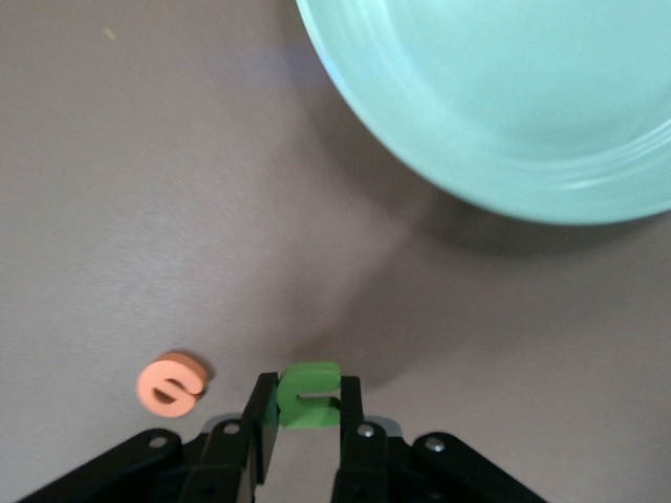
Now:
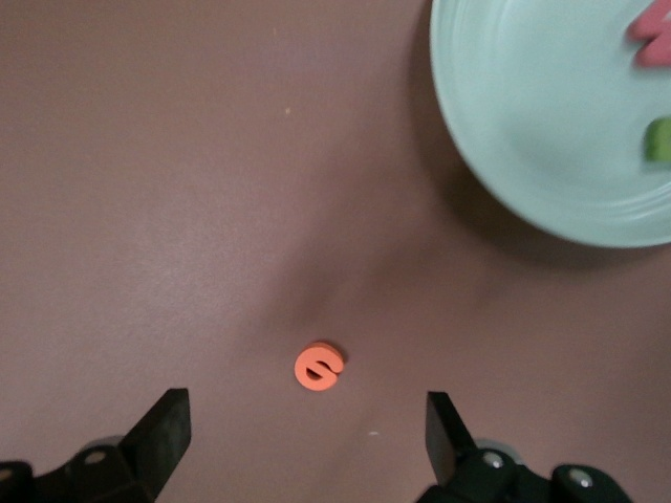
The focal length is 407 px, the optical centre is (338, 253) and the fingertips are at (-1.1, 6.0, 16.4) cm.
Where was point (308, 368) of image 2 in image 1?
[156, 388]
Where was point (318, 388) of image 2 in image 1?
[170, 414]
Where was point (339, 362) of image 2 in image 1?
[197, 379]
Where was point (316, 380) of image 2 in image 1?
[167, 404]
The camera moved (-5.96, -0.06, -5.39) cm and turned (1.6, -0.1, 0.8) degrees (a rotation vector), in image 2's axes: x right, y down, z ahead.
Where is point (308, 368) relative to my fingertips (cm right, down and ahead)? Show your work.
Match in image 1: (156, 388)
Lens distortion: small
With the camera's turn undone = (156, 388) rotated by (-1.6, 0.1, -0.8) degrees = (157, 403)
Disparity in x = 157 - 308 = -151 px
Pixels from centre = 157 - 338 = -181 px
Depth = (focal length · move right - pixels from centre · move ahead) / disparity = (407 · (-5.96) - (-181) · (-5.39)) / (-151) = (-2425.72 - 975.59) / (-151) = -3401.31 / (-151) = 22.5 cm
Right of the camera = (x - centre x) · depth / focal length = (308 - 338) · 22.5 / 407 = -1.7 cm
Down from the camera = (y - centre y) · depth / focal length = (368 - 253) · 22.5 / 407 = 6.4 cm
Offset = (right, down, depth) - fingertips = (-1.7, 6.4, 22.5) - (-1.1, 6.0, 16.4) = (-0.6, 0.4, 6.1) cm
Between the fingers? no
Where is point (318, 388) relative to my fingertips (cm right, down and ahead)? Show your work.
Match in image 1: (170, 414)
Lens distortion: small
With the camera's turn undone = (170, 414) rotated by (-1.6, 0.1, -0.8) degrees = (171, 430)
Disparity in x = 171 - 318 = -147 px
Pixels from centre = 171 - 338 = -167 px
Depth = (focal length · move right - pixels from centre · move ahead) / disparity = (407 · (-5.96) - (-167) · (-5.39)) / (-147) = (-2425.72 - 900.13) / (-147) = -3325.85 / (-147) = 22.6 cm
Right of the camera = (x - centre x) · depth / focal length = (318 - 338) · 22.6 / 407 = -1.1 cm
Down from the camera = (y - centre y) · depth / focal length = (388 - 253) · 22.6 / 407 = 7.5 cm
Offset = (right, down, depth) - fingertips = (-1.1, 7.5, 22.6) - (-1.1, 6.0, 16.4) = (0.0, 1.5, 6.2) cm
Between the fingers? no
